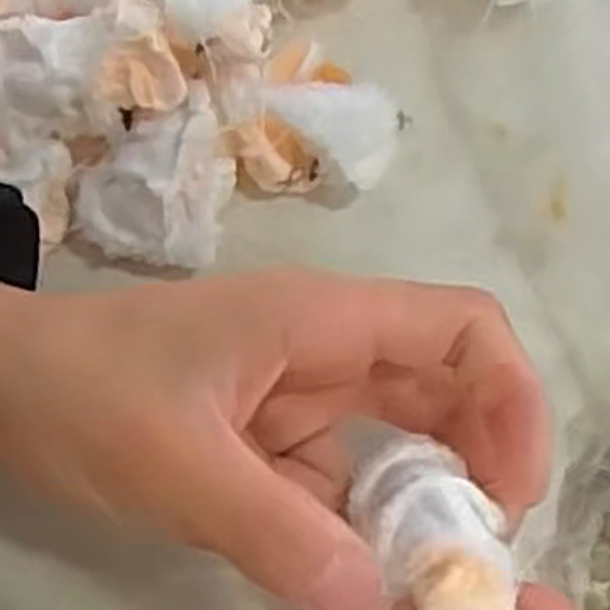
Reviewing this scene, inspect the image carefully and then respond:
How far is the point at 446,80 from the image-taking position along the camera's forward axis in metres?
0.399

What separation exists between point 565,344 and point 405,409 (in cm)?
8.2

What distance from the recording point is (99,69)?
330mm

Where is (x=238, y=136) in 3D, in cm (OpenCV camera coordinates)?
(-2.1, -5.3, 35.3)

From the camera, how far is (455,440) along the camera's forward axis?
11.65 inches

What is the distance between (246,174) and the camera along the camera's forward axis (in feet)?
1.223

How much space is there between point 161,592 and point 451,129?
180 millimetres

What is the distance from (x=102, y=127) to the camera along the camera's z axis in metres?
0.346

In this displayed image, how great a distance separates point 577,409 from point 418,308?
0.099 m

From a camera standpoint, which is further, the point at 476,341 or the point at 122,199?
the point at 122,199

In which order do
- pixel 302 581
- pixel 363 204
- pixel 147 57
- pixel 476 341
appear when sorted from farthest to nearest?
pixel 363 204 > pixel 147 57 > pixel 476 341 > pixel 302 581

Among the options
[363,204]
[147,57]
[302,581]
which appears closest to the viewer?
[302,581]

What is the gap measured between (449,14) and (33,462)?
230 millimetres

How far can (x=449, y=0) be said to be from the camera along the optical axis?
16.20 inches

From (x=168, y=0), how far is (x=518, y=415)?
15.6 centimetres

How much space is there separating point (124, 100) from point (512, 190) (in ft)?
0.437

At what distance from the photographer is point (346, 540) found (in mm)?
257

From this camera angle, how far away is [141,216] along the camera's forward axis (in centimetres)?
34.8

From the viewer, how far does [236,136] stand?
13.91 inches

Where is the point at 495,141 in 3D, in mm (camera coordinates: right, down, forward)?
(66, -56, 390)

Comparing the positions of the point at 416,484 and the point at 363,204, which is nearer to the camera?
the point at 416,484

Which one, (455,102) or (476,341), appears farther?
(455,102)

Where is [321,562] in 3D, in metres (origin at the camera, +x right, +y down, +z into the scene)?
(0.003, 0.055, 0.251)
